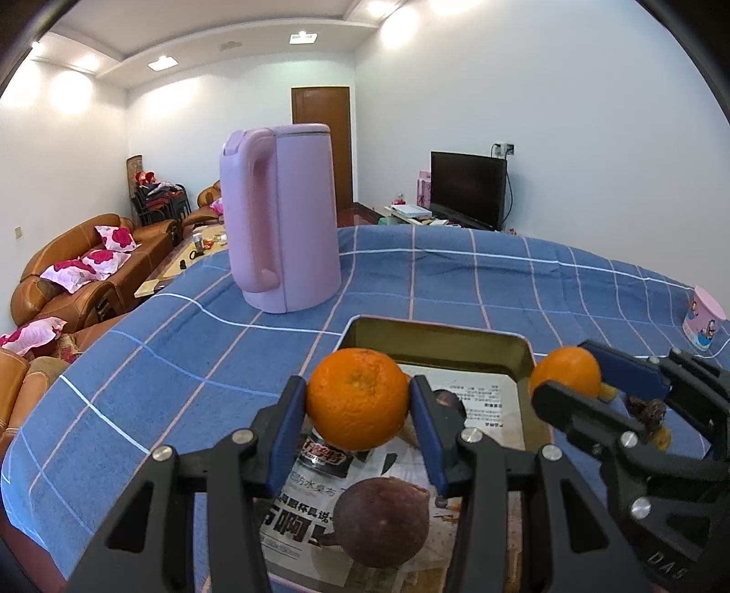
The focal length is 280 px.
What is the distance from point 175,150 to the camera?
2.87 metres

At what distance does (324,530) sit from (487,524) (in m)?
0.12

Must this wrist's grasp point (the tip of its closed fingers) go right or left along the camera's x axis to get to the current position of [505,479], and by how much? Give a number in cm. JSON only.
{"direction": "right", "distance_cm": 3.9}

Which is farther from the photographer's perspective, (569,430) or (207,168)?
(207,168)

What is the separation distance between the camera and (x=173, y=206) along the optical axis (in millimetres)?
2886

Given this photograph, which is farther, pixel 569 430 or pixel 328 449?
pixel 328 449

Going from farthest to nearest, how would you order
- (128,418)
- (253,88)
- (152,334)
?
(253,88), (152,334), (128,418)

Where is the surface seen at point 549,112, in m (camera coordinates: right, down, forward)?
(1.018, -1.051, 0.916)

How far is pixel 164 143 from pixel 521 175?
4.33 meters

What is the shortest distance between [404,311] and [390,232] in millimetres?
150

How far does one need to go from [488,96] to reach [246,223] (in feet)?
6.39

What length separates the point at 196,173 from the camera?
3168 millimetres

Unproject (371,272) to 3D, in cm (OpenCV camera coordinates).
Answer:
(2.1, -5.7, 39.8)

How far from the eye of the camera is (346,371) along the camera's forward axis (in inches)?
4.30

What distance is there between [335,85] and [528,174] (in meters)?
3.51

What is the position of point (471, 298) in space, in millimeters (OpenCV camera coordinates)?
(148, -18, 340)

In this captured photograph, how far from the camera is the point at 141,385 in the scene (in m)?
0.20

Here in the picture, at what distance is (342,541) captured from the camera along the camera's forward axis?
0.304 ft

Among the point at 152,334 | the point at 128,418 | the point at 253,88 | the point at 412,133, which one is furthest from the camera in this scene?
the point at 253,88

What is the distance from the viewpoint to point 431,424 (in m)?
0.09

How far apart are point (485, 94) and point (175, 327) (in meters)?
2.07

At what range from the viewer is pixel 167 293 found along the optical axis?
1.030ft

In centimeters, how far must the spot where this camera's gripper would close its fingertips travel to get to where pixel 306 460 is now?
7.4

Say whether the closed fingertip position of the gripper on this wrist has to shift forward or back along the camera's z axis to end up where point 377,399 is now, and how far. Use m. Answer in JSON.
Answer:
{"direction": "back", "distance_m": 0.029}

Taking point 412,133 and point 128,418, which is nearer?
point 128,418

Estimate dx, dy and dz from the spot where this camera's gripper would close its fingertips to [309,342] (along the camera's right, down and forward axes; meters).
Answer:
(-0.048, -0.003, 0.148)

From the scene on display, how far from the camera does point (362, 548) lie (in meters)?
0.09
